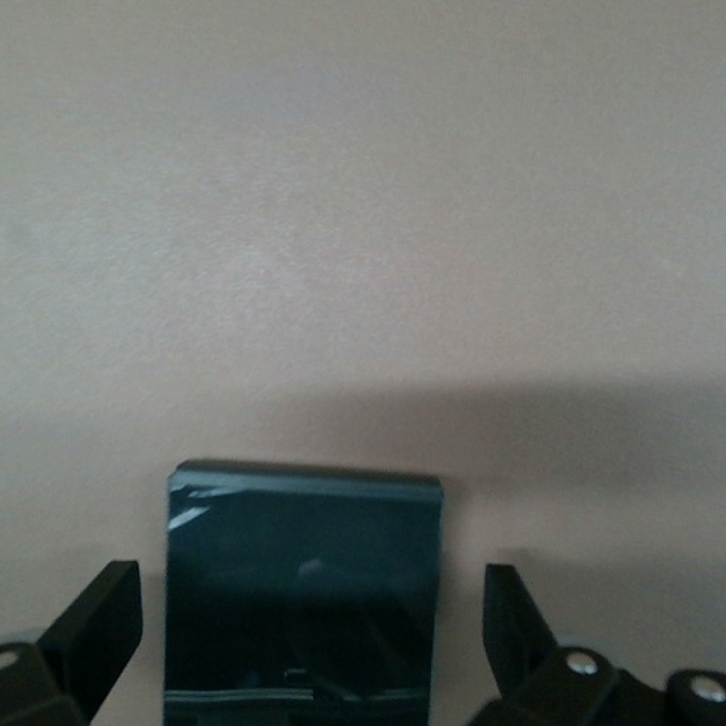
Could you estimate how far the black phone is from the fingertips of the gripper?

Approx. 0.5 inches.

